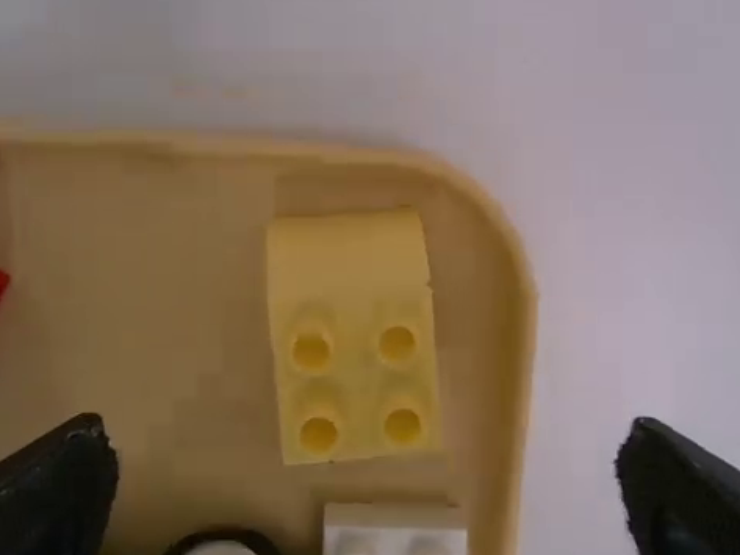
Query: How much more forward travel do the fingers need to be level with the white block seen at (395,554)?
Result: 1.9 cm
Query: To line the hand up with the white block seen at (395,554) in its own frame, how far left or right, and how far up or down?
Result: 0.7 cm to the right / 5.1 cm down
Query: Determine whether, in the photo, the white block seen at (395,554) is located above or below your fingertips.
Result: below
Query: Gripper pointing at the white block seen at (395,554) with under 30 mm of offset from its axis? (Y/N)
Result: N
